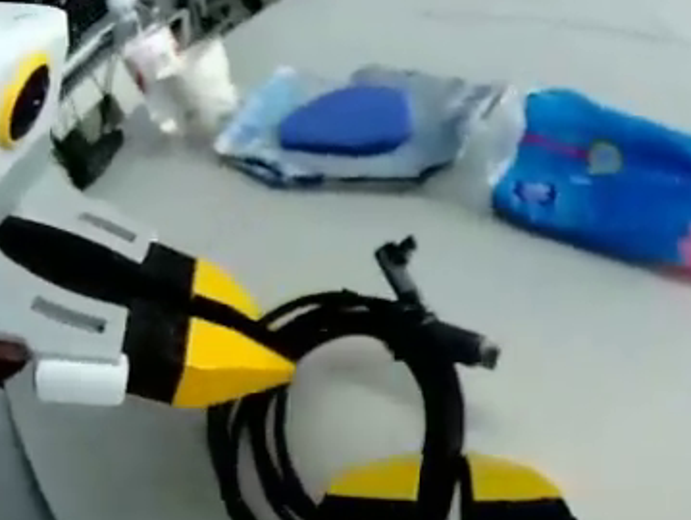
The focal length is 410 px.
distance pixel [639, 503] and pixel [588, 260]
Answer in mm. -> 108 mm.
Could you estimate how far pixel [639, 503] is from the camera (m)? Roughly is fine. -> 0.09 m.
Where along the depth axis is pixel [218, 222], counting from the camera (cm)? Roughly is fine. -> 27 cm.
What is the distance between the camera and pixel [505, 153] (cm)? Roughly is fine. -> 19 cm.
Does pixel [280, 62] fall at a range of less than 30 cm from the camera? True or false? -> False.
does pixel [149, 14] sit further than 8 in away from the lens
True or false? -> True.
